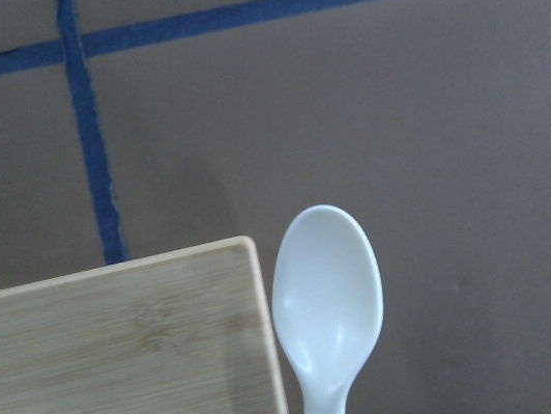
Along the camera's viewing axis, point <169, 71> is 20.6 cm out.
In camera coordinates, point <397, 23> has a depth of 21.4 cm.
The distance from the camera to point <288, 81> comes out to 20.9 cm.
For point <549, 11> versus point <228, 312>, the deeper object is point <549, 11>.
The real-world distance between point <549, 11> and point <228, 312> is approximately 19.9 cm.
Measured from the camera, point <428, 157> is 21.3 cm away.
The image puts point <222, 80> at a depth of 20.7 cm.
